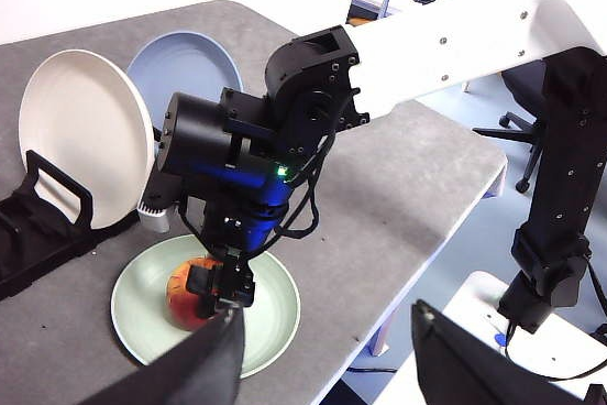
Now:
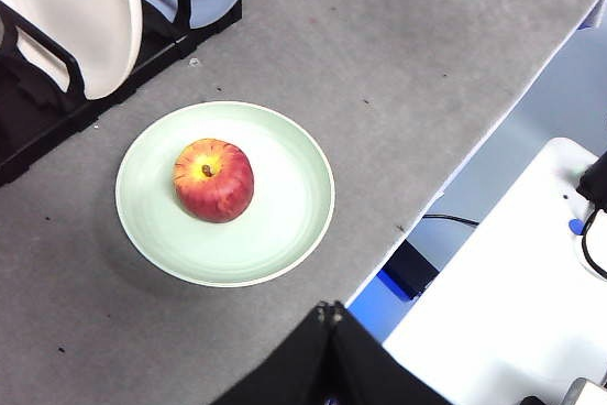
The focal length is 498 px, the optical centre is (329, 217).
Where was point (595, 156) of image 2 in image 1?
[507, 284]
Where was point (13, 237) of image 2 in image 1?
[11, 342]
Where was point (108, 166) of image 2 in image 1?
[103, 284]
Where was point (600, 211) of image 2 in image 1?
[518, 327]
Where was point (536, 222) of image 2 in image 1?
hidden
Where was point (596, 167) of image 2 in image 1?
[509, 291]
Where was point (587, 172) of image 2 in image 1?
[504, 296]
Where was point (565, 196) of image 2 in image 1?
[489, 315]
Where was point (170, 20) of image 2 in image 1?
hidden
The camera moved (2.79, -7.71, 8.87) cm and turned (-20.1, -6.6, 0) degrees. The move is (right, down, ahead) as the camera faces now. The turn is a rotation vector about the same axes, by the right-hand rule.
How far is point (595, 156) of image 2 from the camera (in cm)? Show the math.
In image 1: (507, 284)
Lens distortion: small
With the camera's turn undone = (507, 284) rotated by (20.1, 6.6, 0) degrees = (579, 106)
Shift in y = 106 - 156 = -50 px
Pixels from centre = 106 - 217 = -111 px
Depth = (focal length × move down - pixels from centre × move ahead) / shift = (498 × (-7.71) - (-111) × 8.87) / (-50) = (-3839.58 - (-984.57)) / (-50) = -2855.01 / (-50) = 57.1 cm
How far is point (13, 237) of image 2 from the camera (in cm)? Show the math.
In image 1: (11, 342)
Lens distortion: small
With the camera's turn undone = (11, 342) rotated by (20.1, 6.6, 0) degrees = (93, 162)
Shift in x = 93 - 13 = 80 px
Pixels from centre = 93 - 329 = -236 px
Depth = (focal length × move right - pixels from centre × move ahead) / shift = (498 × 2.79 - (-236) × 8.87) / 80 = (1389.42 - (-2093.32)) / 80 = 3482.74 / 80 = 43.5 cm
